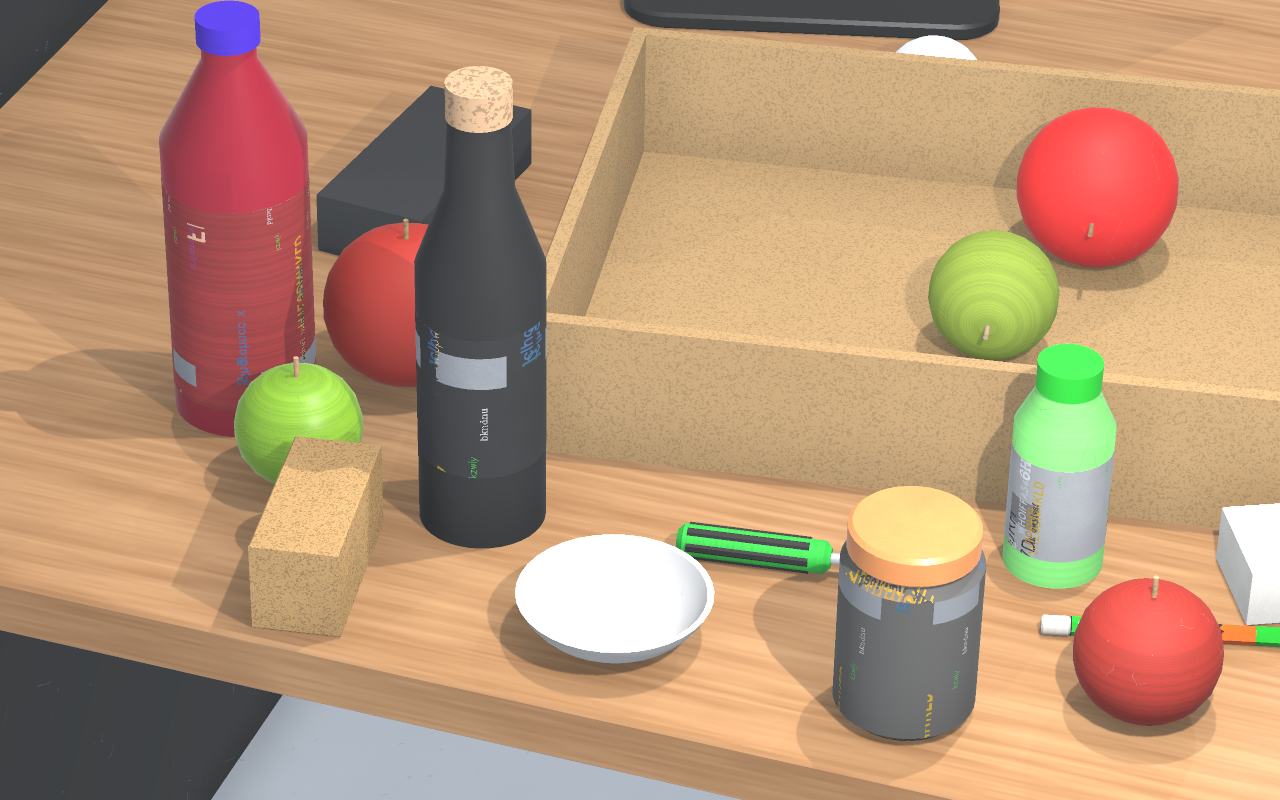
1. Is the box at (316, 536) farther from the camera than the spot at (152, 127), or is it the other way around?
The spot at (152, 127).
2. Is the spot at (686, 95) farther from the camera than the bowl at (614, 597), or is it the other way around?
The spot at (686, 95).
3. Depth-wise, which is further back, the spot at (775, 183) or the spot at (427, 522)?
The spot at (775, 183).
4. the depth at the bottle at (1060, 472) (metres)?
1.71 metres.
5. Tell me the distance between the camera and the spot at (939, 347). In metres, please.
1.91 metres.
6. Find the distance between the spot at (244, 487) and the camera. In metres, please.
1.80 metres.
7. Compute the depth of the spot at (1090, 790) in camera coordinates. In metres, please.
1.62 metres.
